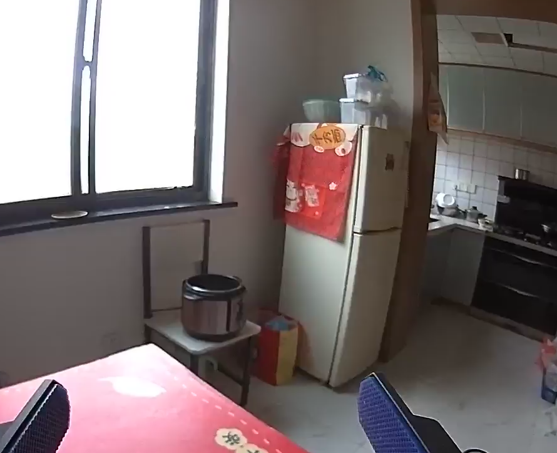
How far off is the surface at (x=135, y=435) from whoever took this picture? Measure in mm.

The estimated depth of the surface at (x=135, y=435) from the camera is 545 millimeters.

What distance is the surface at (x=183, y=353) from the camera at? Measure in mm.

The estimated depth of the surface at (x=183, y=353) from the camera is 1581 millimeters.

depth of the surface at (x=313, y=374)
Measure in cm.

The z-distance from the camera to the surface at (x=313, y=374) is 199.3 centimeters.

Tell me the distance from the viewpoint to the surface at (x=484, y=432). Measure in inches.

Seen from the camera, the surface at (x=484, y=432) lies at a depth of 62.4 inches.

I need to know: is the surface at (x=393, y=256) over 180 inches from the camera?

No.

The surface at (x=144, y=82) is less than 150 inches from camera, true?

Yes.

